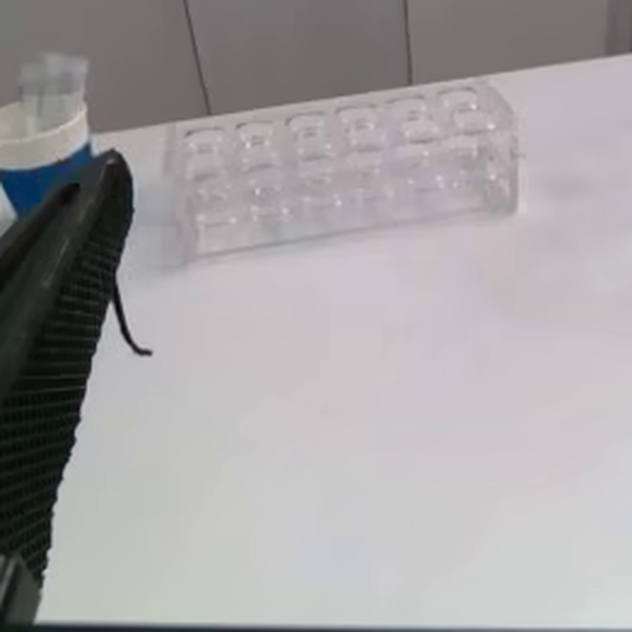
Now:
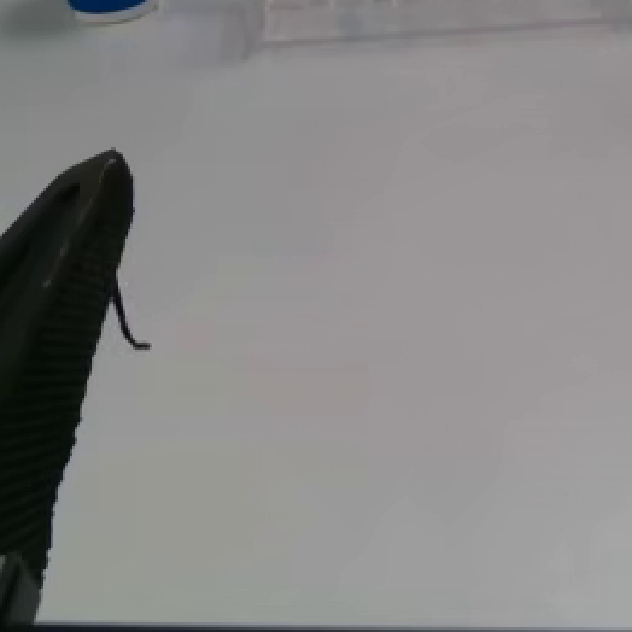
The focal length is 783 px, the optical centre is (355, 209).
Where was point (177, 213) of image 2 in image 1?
[138, 421]
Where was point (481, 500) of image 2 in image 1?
out of view
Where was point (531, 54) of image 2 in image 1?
[426, 243]
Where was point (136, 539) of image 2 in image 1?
out of view
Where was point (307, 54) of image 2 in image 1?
[238, 260]
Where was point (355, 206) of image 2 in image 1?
[289, 399]
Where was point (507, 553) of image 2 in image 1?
out of view
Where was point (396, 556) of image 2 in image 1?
out of view
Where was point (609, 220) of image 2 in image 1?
[495, 390]
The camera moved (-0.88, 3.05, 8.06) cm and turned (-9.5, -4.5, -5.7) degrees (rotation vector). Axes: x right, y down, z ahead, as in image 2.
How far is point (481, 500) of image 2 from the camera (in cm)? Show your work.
Same point in image 1: out of view, so can't triangulate
Depth by eye ≈ 24.2 cm
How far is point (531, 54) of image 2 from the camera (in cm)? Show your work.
Same point in image 1: (426, 243)
Lens distortion: small
Without the rotation = (426, 243) rotated by (9.5, 4.5, 5.7) degrees = (492, 123)
Parallax in y = 123 - 54 = 69 px
Pixels from centre = 123 - 209 = -86 px
Depth = (focal length * move down - pixels from centre * move ahead) / parallax = (783 * 3.05 - (-86) * 8.06) / 69 = (2388.15 - (-693.16)) / 69 = 3081.31 / 69 = 44.7 cm
